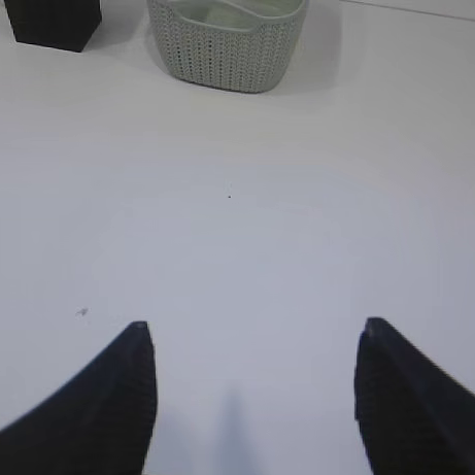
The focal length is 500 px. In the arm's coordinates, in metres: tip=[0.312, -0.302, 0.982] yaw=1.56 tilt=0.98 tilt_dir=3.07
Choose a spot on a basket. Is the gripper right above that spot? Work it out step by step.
Basket: at (234, 45)
Going straight down, the gripper lands at: (213, 460)
Offset right in the picture ≈ 0.007 m
Offset up in the picture ≈ 0.347 m
Picture right, in the arm's axes = (cos(yaw), sin(yaw)) = (cos(1.56), sin(1.56)) = (0.011, 1.000)
Picture up, in the arm's axes = (-sin(yaw), cos(yaw)) = (-1.000, 0.011)
Move = offset right · picture right + offset up · picture up = 0.007 · (0.011, 1.000) + 0.347 · (-1.000, 0.011) = (-0.347, 0.011) m
Target = tip + move = (0.312, -0.302) + (-0.347, 0.011) = (-0.035, -0.291) m
Length of the move = √((-0.347)² + 0.011²) = 0.347 m
Lined up (within 0.02 m)? 0.347 ≥ 0.02, so no
